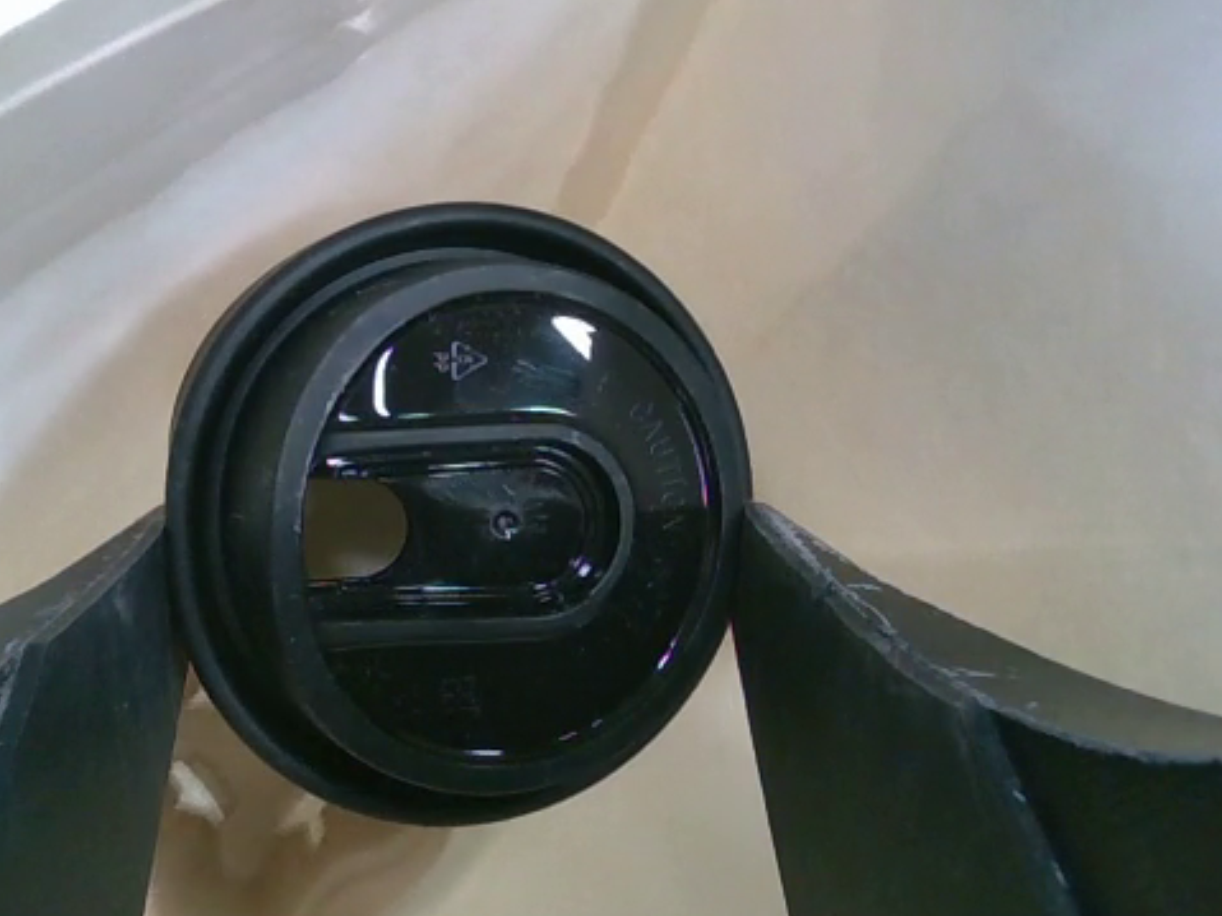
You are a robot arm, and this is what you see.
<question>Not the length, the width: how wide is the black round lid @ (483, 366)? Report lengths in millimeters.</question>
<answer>77 mm</answer>
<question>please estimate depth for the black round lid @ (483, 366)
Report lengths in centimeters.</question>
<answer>13.1 cm</answer>
